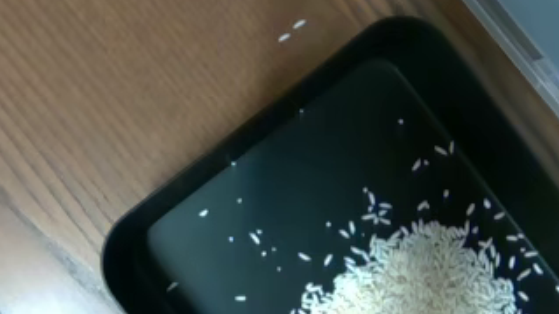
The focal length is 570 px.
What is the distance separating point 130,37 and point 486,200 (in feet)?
0.66

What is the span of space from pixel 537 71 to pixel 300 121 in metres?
0.13

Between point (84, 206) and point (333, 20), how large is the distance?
0.16 metres

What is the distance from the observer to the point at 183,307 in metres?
0.28

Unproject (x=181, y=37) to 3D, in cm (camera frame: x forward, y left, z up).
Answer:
(29.1, 5.1, 6.1)

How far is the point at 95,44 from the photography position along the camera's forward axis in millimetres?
285

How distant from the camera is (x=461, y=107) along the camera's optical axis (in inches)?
11.52

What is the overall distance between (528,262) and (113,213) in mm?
215

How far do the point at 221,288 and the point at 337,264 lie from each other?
0.06 metres

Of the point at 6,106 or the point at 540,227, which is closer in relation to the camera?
the point at 6,106

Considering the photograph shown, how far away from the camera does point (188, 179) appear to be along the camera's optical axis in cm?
27.7

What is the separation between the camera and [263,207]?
28.7 centimetres

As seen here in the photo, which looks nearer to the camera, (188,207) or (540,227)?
(188,207)

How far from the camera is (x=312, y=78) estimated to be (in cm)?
27.8

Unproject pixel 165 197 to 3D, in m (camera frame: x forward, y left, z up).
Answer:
(0.275, 0.056, -0.020)

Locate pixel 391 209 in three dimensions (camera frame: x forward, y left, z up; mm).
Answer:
(296, -56, -27)

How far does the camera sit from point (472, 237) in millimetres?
301

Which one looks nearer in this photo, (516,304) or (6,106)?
(6,106)

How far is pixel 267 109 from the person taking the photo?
279 millimetres

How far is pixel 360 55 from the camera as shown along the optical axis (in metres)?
0.29

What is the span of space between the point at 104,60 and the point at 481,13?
19.6 cm
